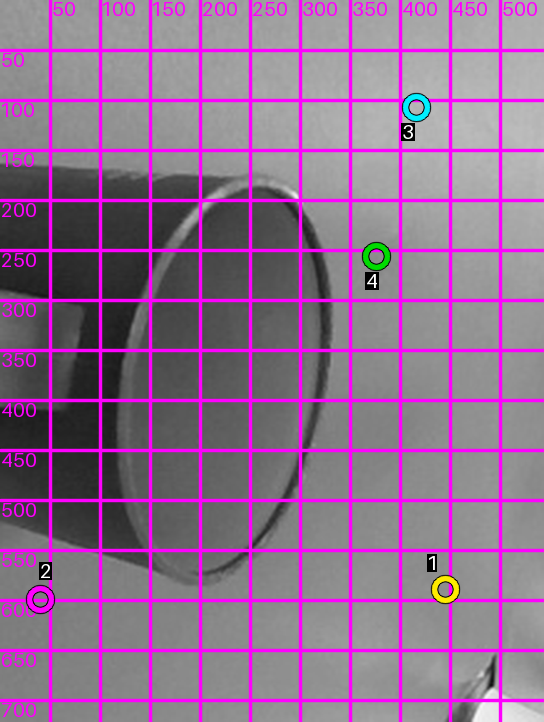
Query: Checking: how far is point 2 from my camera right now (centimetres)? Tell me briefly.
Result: In this image, the depth of point 2 is roughly 29.3 cm.
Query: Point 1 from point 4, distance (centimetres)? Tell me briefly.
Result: Between point 1 and point 4, the distance is 33.8 cm.
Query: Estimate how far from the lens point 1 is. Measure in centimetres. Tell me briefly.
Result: Point 1 lies at roughly 73.4 cm from the camera.
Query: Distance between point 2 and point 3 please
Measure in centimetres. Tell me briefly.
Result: Point 3 lies at a distance from point 2 of about 33.7 cm.
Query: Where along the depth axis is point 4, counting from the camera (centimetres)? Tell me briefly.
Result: Looking through the camera, point 4 is about 50.0 cm away.
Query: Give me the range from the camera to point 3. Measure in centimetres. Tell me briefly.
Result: The distance between the lens and point 3 is 51.5 cm.
